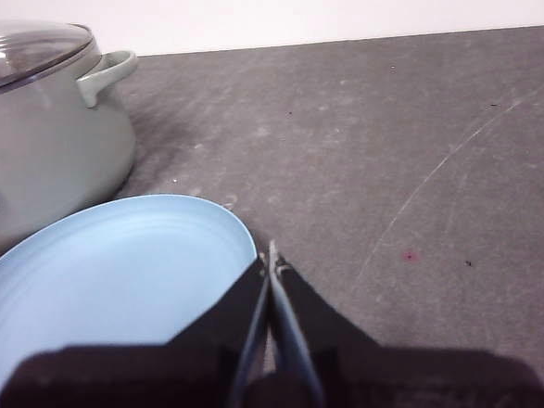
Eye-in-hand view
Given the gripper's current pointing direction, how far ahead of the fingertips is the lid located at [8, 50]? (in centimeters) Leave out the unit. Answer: 34.4
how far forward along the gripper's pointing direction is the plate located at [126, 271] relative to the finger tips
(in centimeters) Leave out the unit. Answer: 14.8
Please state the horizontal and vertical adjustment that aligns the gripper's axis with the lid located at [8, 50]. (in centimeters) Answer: 27.2 to the left, 4.4 up
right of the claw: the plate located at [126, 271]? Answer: No
